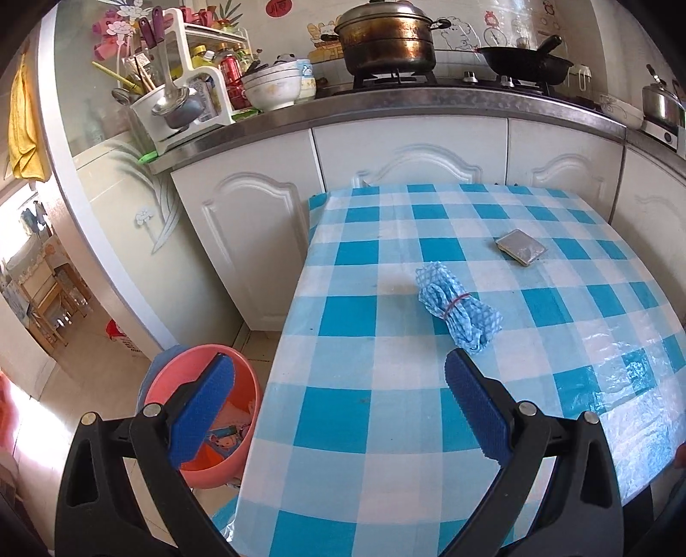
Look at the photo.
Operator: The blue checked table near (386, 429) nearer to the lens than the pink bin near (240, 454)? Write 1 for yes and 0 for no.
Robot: 1
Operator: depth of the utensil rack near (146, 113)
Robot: approximately 37.3 centimeters
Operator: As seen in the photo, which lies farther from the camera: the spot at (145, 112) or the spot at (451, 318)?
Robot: the spot at (145, 112)
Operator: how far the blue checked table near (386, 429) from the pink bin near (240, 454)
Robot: approximately 18.5 centimeters
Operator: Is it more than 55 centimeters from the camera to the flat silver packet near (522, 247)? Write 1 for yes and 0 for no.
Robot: 0
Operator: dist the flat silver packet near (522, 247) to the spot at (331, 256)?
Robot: approximately 26.7 centimeters
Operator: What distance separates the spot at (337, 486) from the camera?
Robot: approximately 14.4 centimeters
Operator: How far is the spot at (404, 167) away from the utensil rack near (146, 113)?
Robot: approximately 58.9 centimeters
